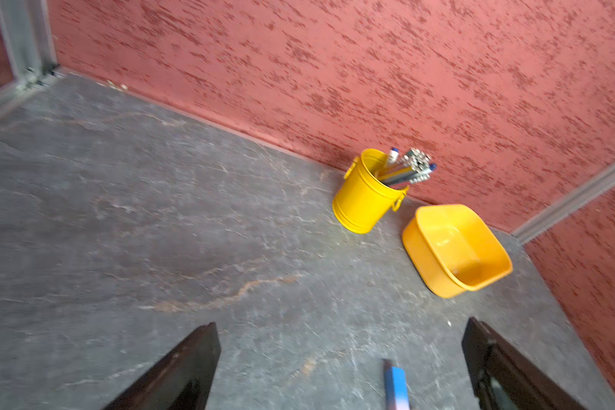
- end effector approach distance the blue-and-pink lipstick at (396, 390) (m): 0.11
- gripper centering move for the blue-and-pink lipstick at (396, 390) (m): right 0.07 / down 0.26
